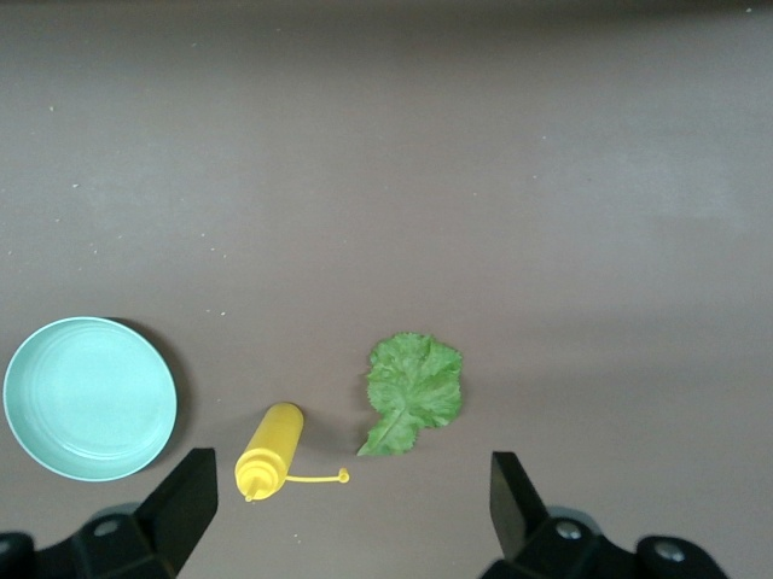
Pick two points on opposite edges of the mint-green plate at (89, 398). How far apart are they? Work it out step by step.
Actual span ≈ 19.9 cm
Edges: (89, 317), (89, 480)
Apparent span = 480 - 317 = 163 px
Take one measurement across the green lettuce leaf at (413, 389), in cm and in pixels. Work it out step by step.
Actual span ≈ 14.5 cm
Edges: (406, 451), (421, 334)
Apparent span = √((421 - 406)² + (451 - 334)²) = 118 px
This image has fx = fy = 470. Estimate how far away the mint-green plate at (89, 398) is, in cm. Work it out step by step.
Depth = focal length · actual span / apparent span = 470 · 19.9 / 163 = 57.4 cm
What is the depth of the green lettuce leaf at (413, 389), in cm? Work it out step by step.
Depth = focal length · actual span / apparent span = 470 · 14.5 / 118 = 57.8 cm
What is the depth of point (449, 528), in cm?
59.2
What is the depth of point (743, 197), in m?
0.551
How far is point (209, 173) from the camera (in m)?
0.540
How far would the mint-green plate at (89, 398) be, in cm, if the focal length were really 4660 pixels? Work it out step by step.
Depth = focal length · actual span / apparent span = 4660 · 19.9 / 163 = 568.9 cm
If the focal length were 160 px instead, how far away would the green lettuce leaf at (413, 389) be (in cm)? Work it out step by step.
Depth = focal length · actual span / apparent span = 160 · 14.5 / 118 = 19.7 cm
